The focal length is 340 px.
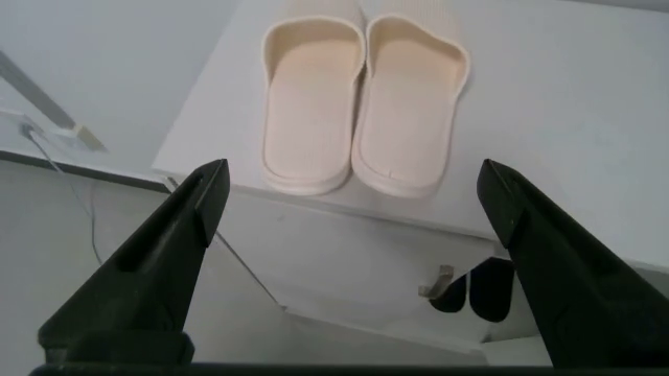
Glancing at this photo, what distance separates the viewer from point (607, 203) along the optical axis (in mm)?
268

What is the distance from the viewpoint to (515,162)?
0.931 ft

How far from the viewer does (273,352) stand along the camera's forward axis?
2.720ft

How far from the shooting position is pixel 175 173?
28.0cm

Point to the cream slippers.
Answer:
(313, 104)
